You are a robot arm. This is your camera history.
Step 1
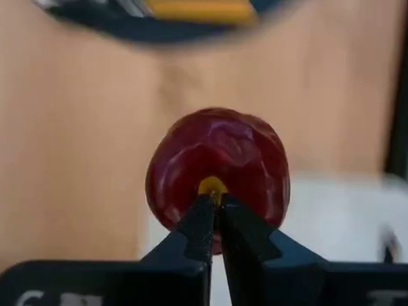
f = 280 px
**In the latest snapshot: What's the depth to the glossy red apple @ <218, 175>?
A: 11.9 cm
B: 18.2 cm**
A: 11.9 cm

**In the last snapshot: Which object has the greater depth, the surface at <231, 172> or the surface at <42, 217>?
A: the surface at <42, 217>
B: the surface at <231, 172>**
A: the surface at <42, 217>

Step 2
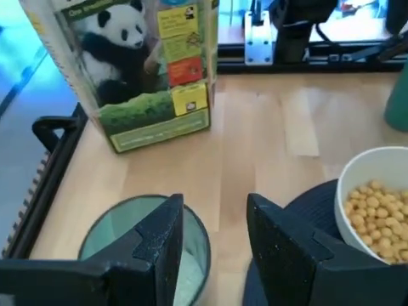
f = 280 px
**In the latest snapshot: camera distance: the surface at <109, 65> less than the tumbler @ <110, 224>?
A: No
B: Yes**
A: No

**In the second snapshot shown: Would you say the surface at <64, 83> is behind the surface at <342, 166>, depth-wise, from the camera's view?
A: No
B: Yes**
B: Yes

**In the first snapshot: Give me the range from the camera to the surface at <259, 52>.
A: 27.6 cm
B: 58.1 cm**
A: 27.6 cm

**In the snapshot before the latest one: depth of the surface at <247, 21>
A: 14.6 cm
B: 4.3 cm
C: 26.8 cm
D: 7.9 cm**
C: 26.8 cm

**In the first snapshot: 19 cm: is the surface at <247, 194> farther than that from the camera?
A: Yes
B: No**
B: No

